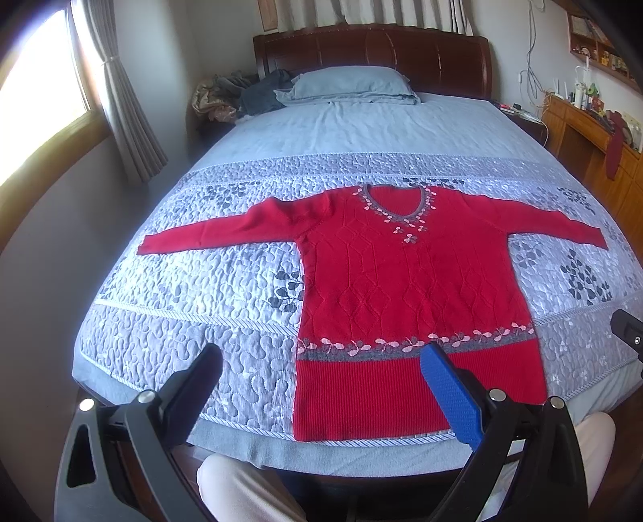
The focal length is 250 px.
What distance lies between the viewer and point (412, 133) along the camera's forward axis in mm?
852

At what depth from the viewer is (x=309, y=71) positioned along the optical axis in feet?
3.96

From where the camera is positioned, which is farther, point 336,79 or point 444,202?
point 336,79

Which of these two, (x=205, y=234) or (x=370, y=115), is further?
(x=370, y=115)

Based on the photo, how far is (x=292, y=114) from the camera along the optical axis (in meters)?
1.13

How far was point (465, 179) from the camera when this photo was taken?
0.62m

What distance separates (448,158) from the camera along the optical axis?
70.3 cm

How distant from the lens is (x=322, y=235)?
20.00 inches

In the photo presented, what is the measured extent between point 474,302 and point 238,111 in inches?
64.33

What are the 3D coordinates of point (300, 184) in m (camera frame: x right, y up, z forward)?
(-0.058, 0.250, 0.664)

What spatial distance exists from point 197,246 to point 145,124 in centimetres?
101.6

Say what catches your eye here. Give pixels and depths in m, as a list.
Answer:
- quilt (193, 289): 0.434 m

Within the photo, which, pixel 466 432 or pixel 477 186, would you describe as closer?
pixel 466 432

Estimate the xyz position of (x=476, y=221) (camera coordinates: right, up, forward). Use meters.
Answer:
(0.366, 0.123, 0.490)

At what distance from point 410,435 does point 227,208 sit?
65.3 centimetres

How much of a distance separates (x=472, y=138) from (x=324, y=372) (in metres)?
1.07

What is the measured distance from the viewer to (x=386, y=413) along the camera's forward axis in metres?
0.27

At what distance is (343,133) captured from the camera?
90.3 cm
